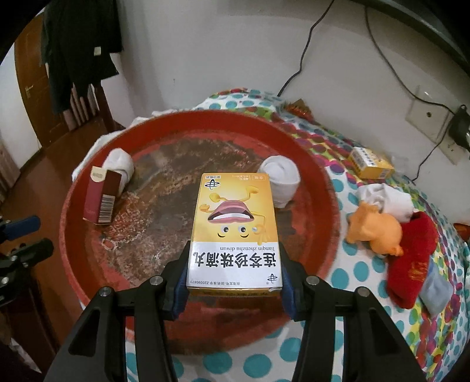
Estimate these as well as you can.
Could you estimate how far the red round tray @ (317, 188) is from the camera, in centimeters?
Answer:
Roughly 20.0 centimeters from the viewpoint.
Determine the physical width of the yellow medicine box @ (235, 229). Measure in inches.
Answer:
Somewhere near 2.0 inches.
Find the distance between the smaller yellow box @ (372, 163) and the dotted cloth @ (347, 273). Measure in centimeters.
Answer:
Roughly 19.1 centimeters in a straight line.
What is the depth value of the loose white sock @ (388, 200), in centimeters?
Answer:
The camera is 17.1 centimeters from the loose white sock @ (388, 200).
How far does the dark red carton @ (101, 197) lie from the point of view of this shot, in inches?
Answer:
I'd estimate 6.0 inches.
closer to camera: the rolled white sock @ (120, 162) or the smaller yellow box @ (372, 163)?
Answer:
The rolled white sock, by the look of it.
